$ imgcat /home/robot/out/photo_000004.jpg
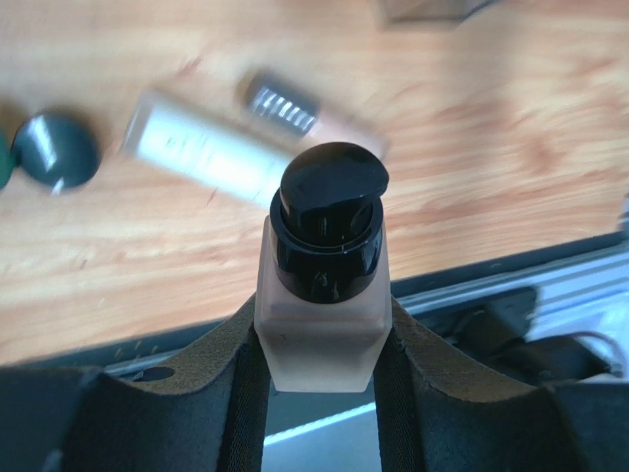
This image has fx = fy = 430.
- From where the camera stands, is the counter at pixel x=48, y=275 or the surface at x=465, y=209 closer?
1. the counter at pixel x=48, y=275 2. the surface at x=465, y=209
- 1
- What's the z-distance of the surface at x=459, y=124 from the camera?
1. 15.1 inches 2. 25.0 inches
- 1
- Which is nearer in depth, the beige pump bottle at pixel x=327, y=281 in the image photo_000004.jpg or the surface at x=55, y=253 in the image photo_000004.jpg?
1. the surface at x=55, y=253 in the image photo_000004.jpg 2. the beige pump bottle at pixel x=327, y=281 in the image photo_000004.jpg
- 2
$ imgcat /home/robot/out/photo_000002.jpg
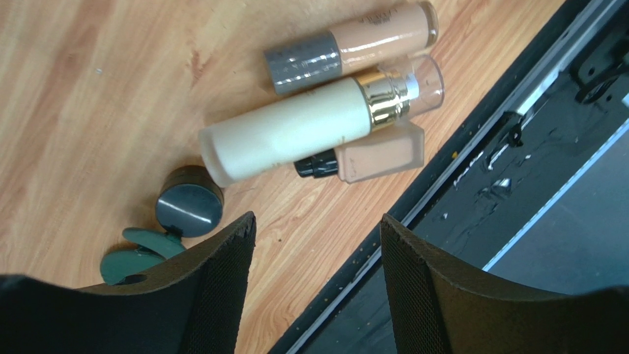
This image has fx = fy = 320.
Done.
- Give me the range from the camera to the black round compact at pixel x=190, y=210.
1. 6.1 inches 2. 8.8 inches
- 2
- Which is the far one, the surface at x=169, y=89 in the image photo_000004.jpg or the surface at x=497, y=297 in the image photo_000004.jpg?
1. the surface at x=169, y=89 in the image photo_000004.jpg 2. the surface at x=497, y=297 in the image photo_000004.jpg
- 2
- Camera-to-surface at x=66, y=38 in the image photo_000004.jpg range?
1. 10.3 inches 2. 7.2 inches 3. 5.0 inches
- 1
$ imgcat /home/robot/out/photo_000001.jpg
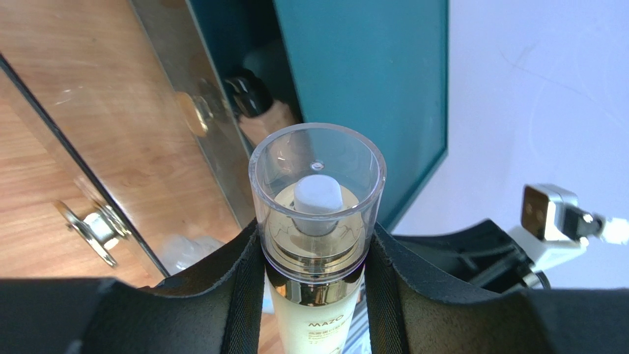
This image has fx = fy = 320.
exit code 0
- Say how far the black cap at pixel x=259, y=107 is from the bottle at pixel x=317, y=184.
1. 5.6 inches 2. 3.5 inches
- 1
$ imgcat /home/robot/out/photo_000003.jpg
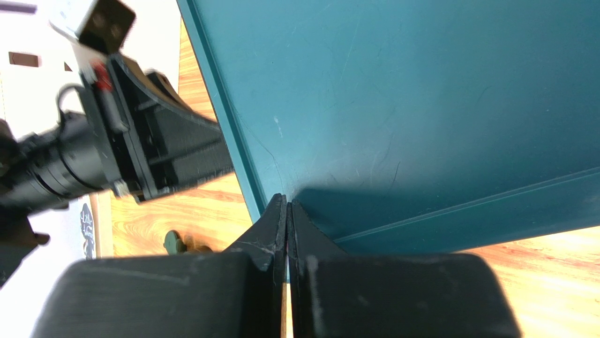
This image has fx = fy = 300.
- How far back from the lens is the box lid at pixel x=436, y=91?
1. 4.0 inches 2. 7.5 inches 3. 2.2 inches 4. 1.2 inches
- 1
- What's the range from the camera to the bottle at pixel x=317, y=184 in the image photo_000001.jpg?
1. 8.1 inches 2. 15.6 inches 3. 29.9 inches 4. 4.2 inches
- 4
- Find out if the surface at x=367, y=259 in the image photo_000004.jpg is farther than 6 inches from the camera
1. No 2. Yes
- 1
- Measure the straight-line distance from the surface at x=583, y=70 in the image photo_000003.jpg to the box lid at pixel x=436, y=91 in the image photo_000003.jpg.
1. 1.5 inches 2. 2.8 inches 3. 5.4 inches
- 1
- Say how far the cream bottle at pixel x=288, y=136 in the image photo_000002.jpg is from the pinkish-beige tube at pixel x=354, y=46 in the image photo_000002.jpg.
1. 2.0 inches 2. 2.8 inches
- 2
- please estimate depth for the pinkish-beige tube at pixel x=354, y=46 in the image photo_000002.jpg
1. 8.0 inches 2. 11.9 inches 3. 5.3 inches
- 1
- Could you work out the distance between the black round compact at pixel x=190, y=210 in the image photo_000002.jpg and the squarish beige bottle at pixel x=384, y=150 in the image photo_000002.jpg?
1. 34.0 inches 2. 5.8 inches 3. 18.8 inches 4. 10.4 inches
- 2
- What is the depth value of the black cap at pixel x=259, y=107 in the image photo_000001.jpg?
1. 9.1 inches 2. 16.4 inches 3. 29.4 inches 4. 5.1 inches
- 1
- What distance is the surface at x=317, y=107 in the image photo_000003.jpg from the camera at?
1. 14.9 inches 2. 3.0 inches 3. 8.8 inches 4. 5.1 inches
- 4
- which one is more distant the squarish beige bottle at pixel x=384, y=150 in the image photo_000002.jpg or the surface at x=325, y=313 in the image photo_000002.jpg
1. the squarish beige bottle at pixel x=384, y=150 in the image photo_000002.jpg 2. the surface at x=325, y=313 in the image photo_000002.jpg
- 2
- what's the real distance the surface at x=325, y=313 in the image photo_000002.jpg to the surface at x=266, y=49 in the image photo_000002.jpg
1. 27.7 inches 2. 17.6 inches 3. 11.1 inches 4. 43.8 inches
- 3
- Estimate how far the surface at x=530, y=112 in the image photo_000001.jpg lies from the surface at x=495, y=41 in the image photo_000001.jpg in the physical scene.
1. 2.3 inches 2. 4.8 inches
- 2
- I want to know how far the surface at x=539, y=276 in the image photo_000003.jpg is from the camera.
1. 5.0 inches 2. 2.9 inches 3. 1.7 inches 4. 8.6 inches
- 4
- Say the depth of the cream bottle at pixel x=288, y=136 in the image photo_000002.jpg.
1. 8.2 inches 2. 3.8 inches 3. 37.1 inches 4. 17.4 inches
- 1
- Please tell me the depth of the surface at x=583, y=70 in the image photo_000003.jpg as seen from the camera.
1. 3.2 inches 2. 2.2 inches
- 1
